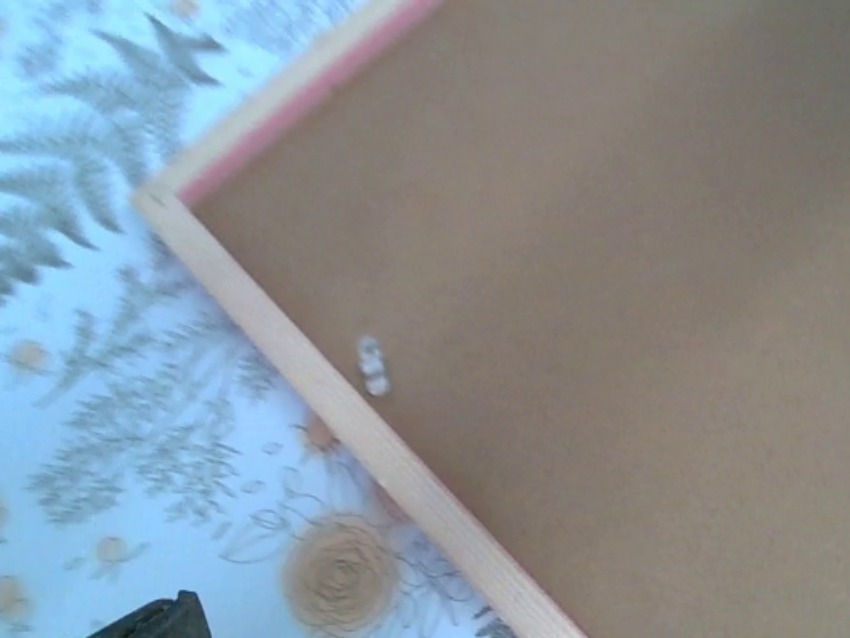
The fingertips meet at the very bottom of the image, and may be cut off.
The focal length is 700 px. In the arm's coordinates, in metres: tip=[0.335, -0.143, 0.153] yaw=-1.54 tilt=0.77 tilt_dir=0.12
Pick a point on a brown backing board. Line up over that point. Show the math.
Brown backing board: pixel (751, 249)
Spot straight below the gripper: (569, 624)
Offset right in the image ≈ 0.070 m
Offset up in the image ≈ 0.130 m
Image right, in the arm's axes = (cos(yaw), sin(yaw)) = (cos(-1.54), sin(-1.54)) = (0.031, -1.000)
Image up, in the arm's axes = (-sin(yaw), cos(yaw)) = (1.000, 0.031)
Move = offset right × image right + offset up × image up = 0.070 × (0.031, -1.000) + 0.130 × (1.000, 0.031) = (0.132, -0.066) m
New position = tip + move = (0.335, -0.143) + (0.132, -0.066) = (0.467, -0.209) m
Length of the move = √(0.132² + (-0.066)²) = 0.148 m
Lined up before the move (within 0.02 m)? 0.148 ≥ 0.02, so no
